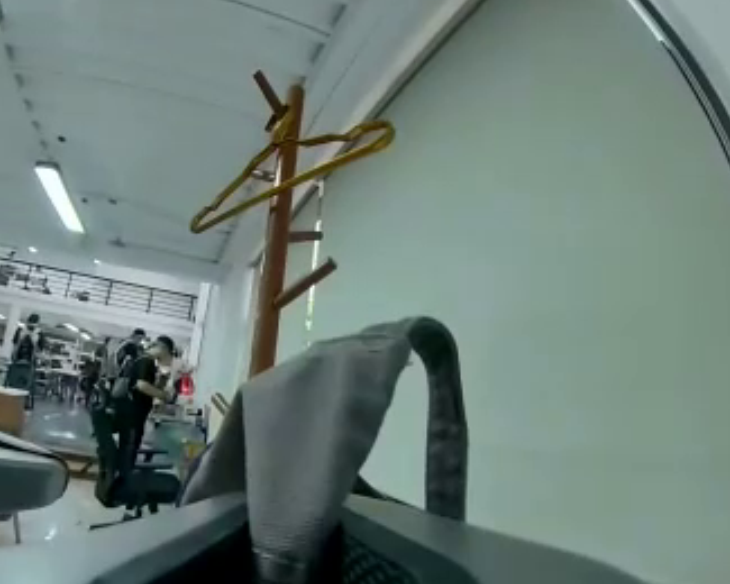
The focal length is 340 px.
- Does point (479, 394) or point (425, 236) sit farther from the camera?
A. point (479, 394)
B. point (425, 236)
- B
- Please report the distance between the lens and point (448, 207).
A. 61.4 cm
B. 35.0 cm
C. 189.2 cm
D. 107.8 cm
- D
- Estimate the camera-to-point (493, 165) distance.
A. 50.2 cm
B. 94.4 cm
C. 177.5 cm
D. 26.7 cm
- B
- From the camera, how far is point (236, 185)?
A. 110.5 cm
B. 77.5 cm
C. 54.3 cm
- C
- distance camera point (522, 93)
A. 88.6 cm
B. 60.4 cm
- A
